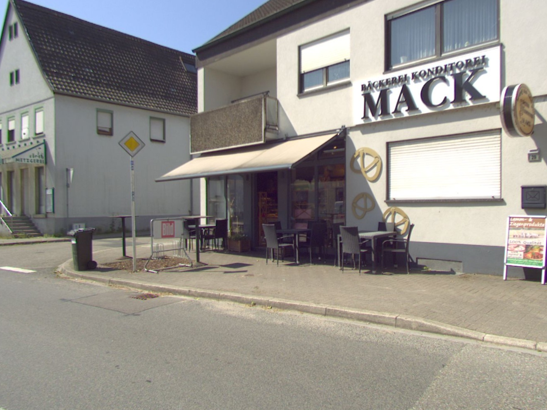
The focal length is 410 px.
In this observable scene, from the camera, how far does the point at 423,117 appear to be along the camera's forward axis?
8413mm

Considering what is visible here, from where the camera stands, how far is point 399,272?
27.3 ft

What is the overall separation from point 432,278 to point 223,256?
6.03m

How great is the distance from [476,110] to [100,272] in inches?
336

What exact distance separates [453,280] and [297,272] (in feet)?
9.94

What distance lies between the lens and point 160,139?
24636mm

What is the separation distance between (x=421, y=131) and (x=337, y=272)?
3.39 meters

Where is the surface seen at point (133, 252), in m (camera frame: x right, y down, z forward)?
(-4.47, 1.48, 13.54)

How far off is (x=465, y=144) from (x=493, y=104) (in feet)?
2.83

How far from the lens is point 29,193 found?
22.6 meters

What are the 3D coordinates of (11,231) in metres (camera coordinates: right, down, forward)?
(-12.65, 1.26, 20.83)

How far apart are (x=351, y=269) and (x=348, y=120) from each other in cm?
345

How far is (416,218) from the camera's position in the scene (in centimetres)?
854

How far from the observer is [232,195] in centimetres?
1337

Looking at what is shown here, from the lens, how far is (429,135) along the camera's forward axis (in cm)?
836

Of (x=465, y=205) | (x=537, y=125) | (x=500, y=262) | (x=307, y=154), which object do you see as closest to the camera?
(x=537, y=125)

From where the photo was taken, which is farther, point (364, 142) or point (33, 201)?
point (33, 201)

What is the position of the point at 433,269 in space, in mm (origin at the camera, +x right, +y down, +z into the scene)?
(3296, 1294, 8300)

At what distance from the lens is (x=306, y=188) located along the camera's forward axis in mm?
11080

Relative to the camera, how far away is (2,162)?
68.2 ft

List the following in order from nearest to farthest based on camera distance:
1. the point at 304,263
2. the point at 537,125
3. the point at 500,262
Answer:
the point at 537,125, the point at 500,262, the point at 304,263

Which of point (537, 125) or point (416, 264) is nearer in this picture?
point (537, 125)

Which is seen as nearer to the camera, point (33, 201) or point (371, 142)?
point (371, 142)
